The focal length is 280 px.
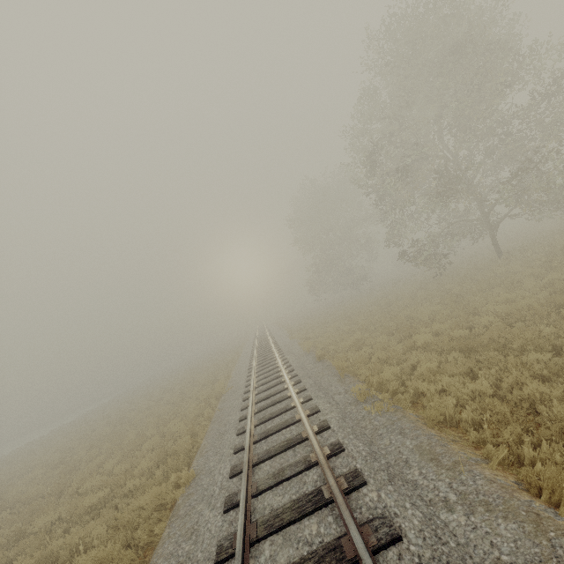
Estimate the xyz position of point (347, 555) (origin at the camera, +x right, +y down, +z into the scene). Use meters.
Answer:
(0.77, 3.22, 3.32)

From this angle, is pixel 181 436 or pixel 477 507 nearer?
pixel 477 507

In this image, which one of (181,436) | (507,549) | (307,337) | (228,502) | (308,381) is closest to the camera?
(507,549)

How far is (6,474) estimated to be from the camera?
2039 cm

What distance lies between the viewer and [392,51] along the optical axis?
55.0 ft

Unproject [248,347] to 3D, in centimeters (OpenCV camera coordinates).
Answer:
(-376, 746, 3206)

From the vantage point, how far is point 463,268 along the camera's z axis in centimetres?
2202

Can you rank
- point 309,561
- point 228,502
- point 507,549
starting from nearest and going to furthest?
point 507,549 → point 309,561 → point 228,502

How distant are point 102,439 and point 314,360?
15.0 m

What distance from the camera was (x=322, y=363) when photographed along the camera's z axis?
12.8m

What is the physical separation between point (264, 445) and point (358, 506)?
3.50 m

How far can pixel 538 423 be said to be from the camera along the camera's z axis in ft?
16.5

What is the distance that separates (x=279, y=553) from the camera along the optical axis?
150 inches

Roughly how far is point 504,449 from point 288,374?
29.4 feet

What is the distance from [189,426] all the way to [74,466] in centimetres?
765

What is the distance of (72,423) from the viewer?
3409cm

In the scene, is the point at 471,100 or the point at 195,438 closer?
the point at 195,438

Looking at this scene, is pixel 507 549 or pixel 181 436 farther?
pixel 181 436

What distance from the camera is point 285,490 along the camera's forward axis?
16.5 ft

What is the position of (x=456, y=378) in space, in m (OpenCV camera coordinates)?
(4.51, 2.50, 7.30)

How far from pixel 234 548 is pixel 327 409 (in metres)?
3.93

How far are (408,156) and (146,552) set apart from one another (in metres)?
20.8
